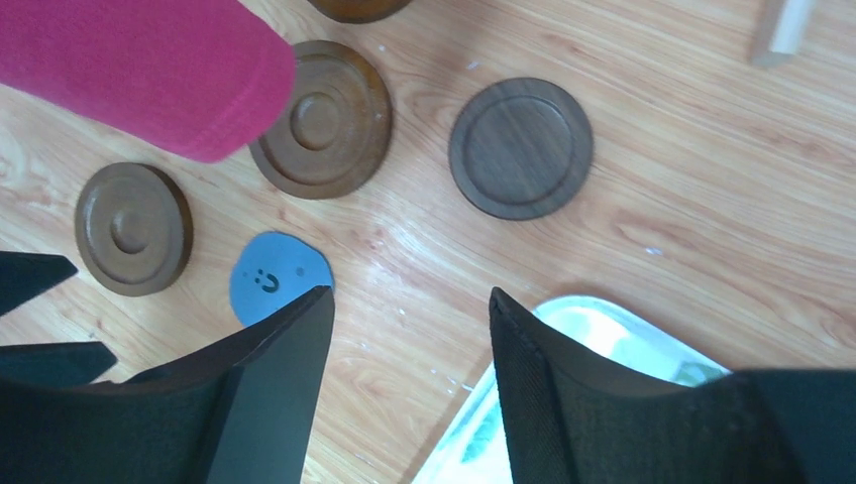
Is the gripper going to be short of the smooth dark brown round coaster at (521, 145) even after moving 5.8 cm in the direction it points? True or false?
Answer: true
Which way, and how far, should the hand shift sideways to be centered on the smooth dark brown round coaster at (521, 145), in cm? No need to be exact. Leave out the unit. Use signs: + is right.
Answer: +7
